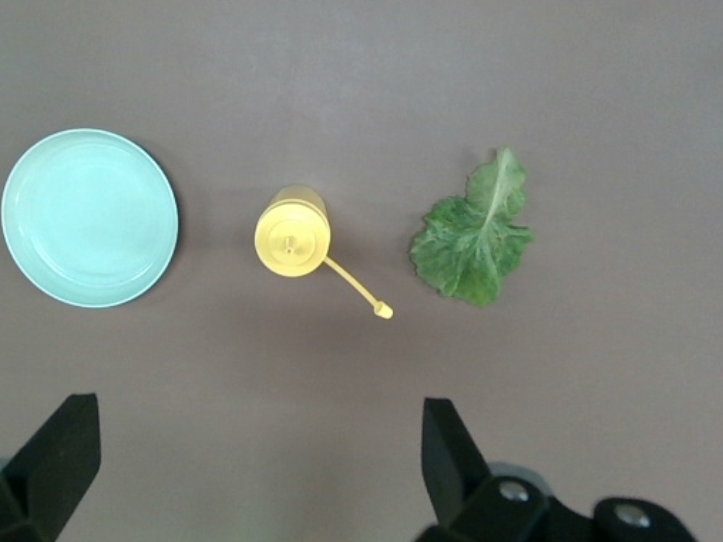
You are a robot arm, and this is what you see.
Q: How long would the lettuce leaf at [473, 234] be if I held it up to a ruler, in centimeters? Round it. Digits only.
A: 17
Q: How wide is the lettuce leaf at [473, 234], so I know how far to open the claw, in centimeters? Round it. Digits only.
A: 11
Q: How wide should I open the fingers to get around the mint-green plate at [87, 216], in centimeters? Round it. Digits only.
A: 20
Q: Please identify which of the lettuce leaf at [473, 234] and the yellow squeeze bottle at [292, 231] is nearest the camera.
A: yellow squeeze bottle
